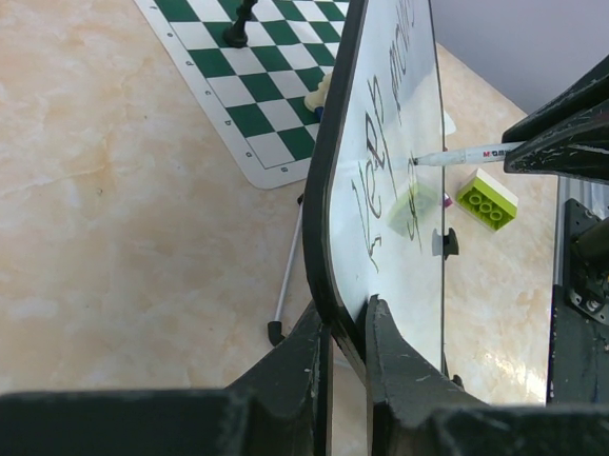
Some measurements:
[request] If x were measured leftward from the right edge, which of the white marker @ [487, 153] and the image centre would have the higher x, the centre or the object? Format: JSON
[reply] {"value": "the centre"}
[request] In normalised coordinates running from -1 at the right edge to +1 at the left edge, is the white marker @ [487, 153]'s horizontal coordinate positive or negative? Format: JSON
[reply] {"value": "negative"}
